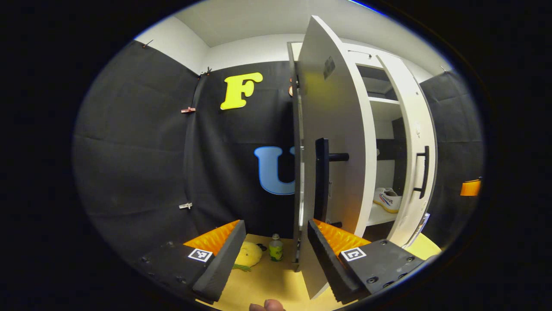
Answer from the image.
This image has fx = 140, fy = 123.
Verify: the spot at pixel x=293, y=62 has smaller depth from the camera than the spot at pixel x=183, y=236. yes
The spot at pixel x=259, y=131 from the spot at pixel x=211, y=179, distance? Somewhere around 460 mm.
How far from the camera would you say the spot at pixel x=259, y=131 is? About 788 mm from the camera.
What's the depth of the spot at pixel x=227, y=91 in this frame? Roughly 805 mm from the viewpoint.
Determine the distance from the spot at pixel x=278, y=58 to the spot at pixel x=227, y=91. I get 478 mm.
